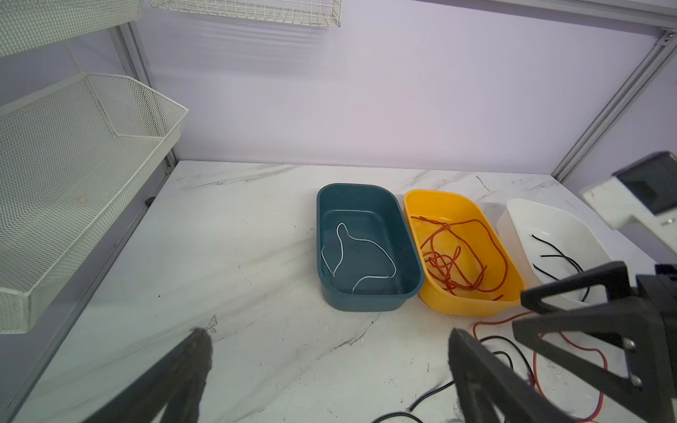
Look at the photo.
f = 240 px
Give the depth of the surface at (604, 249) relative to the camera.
Approximately 44.5 cm.
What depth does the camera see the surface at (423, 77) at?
Approximately 57.3 cm.
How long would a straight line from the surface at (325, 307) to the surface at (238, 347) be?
Approximately 13.3 cm.
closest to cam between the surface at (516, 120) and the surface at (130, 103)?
The surface at (130, 103).
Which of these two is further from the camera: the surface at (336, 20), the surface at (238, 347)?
The surface at (336, 20).
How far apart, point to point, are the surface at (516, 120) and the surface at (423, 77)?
Approximately 31.6 cm.
